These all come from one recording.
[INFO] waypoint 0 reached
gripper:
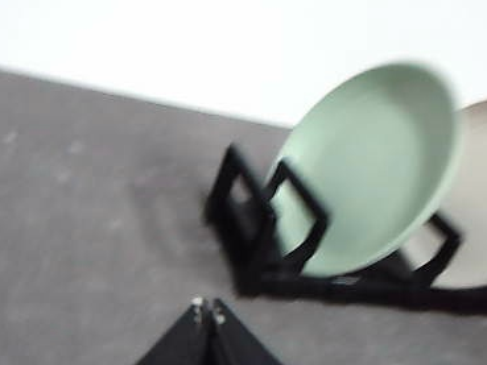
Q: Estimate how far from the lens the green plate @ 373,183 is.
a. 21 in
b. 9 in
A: a.
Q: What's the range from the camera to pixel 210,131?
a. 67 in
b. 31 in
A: b.
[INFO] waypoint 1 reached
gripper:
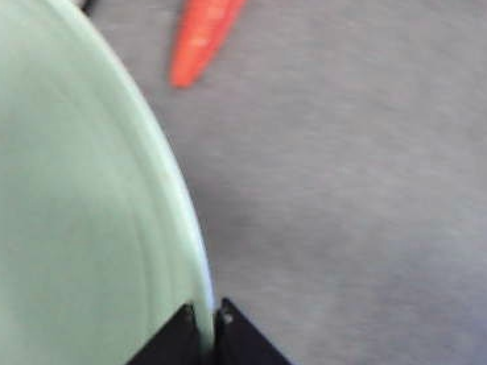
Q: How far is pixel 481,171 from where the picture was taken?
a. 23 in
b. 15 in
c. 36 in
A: b.
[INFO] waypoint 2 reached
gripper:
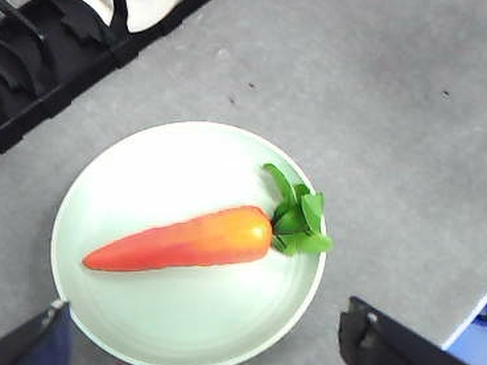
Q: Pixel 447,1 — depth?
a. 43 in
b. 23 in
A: b.
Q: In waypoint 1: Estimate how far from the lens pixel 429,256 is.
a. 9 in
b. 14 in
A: b.
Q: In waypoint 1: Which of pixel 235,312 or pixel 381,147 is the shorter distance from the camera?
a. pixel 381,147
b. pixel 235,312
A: b.
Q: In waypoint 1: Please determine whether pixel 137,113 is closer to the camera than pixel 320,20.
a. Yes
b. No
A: a.
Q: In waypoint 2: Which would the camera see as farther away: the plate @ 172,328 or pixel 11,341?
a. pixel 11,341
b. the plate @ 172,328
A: b.
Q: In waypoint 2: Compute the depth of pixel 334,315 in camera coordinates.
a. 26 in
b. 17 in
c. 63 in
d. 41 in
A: b.
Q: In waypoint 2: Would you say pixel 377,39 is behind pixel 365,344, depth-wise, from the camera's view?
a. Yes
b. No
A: a.
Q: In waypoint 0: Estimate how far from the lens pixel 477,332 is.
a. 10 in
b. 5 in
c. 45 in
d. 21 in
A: d.
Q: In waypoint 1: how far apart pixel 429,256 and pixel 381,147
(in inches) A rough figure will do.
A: 3 in
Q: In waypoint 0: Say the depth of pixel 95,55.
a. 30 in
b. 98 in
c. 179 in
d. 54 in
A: a.
